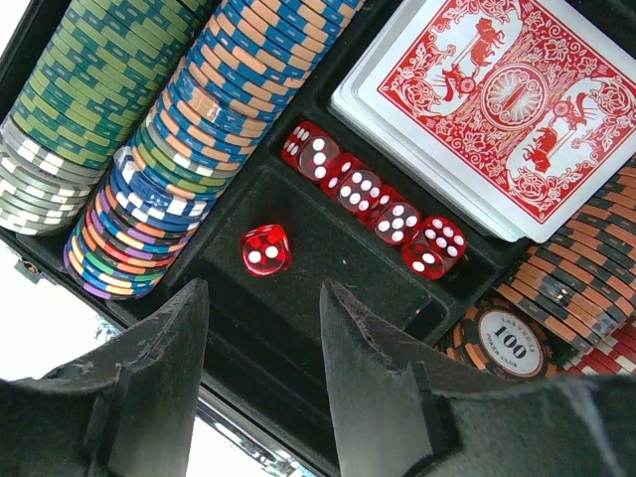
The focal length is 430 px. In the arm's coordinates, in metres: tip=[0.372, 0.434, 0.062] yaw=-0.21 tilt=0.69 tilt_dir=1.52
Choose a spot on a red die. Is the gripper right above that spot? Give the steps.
Red die: at (266, 253)
Spot straight below the gripper: (272, 267)
Gap right in the picture ≈ -0.003 m
Gap up in the picture ≈ 0.005 m
Picture right, in the arm's axes = (cos(yaw), sin(yaw)) = (cos(-0.21), sin(-0.21)) = (0.978, -0.208)
Picture up, in the arm's axes = (-sin(yaw), cos(yaw)) = (0.208, 0.978)
Move = gap right * picture right + gap up * picture up = -0.003 * (0.978, -0.208) + 0.005 * (0.208, 0.978) = (-0.002, 0.006) m
Target = tip + move = (0.372, 0.434) + (-0.002, 0.006) = (0.370, 0.440) m
Distance to move = sqrt((-0.002)^2 + 0.006^2) = 0.006 m
Lined up (within 0.02 m)? 0.006 < 0.02, so yes
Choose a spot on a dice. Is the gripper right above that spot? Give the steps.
Dice: at (433, 252)
Spot straight below the gripper: (272, 267)
Gap right in the picture ≈ 0.060 m
Gap up in the picture ≈ 0.010 m
Picture right, in the arm's axes = (cos(yaw), sin(yaw)) = (cos(-0.21), sin(-0.21)) = (0.978, -0.208)
Picture up, in the arm's axes = (-sin(yaw), cos(yaw)) = (0.208, 0.978)
Move = gap right * picture right + gap up * picture up = 0.060 * (0.978, -0.208) + 0.010 * (0.208, 0.978) = (0.061, -0.003) m
Target = tip + move = (0.372, 0.434) + (0.061, -0.003) = (0.433, 0.431) m
Distance to move = sqrt(0.061^2 + (-0.003)^2) = 0.061 m
Lined up (within 0.02 m)? 0.061 >= 0.02, so no
